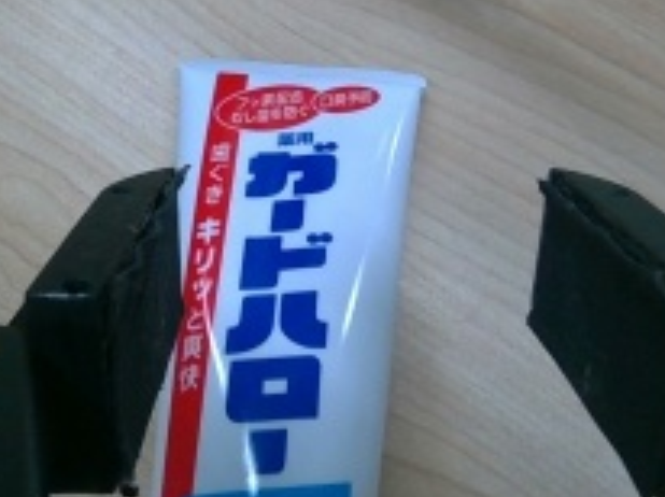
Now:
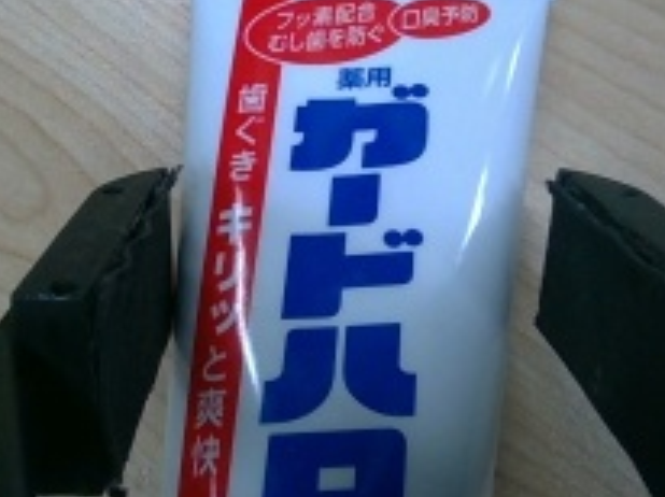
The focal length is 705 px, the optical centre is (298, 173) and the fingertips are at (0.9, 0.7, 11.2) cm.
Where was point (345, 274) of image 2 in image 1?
[281, 261]
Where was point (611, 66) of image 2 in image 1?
[468, 132]
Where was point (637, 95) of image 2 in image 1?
[487, 151]
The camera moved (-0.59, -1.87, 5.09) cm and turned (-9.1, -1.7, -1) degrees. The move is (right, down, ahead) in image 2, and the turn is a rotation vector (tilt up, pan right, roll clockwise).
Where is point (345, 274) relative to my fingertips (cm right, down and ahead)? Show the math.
In image 1: (281, 261)
Lens distortion: small
With the camera's turn undone = (281, 261) rotated by (9.1, 1.7, 1) degrees = (301, 148)
Shift in y = 148 - 274 = -126 px
Pixels from centre = 148 - 173 = -25 px
Depth = (focal length × move down - pixels from centre × move ahead) / shift = (705 × (-1.87) - (-25) × 5.09) / (-126) = (-1318.35 - (-127.25)) / (-126) = -1191.1 / (-126) = 9.5 cm
Right of the camera = (x - centre x) × depth / focal length = (345 - 298) × 9.5 / 705 = 0.6 cm
Down from the camera = (y - centre y) × depth / focal length = (274 - 173) × 9.5 / 705 = 1.4 cm
Offset = (right, down, depth) - fingertips = (0.6, 1.4, 9.5) - (0.9, 0.7, 11.2) = (-0.3, 0.7, -1.7) cm
Between the fingers? yes
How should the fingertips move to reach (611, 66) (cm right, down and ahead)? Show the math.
In image 1: (468, 132)
Lens distortion: small
With the camera's turn undone = (468, 132) rotated by (9.1, 1.7, 1) degrees = (496, 20)
Shift in x = 496 - 611 = -115 px
Pixels from centre = 496 - 298 = 198 px
Depth = (focal length × move right - pixels from centre × move ahead) / shift = (705 × (-0.59) - 198 × 5.09) / (-115) = (-415.95 - 1007.82) / (-115) = -1423.77 / (-115) = 12.4 cm
Right of the camera = (x - centre x) × depth / focal length = (611 - 298) × 12.4 / 705 = 5.5 cm
Down from the camera = (y - centre y) × depth / focal length = (66 - 173) × 12.4 / 705 = -1.9 cm
Offset = (right, down, depth) - fingertips = (5.5, -1.9, 12.4) - (0.9, 0.7, 11.2) = (4.6, -2.6, 1.2) cm
Between the fingers? no
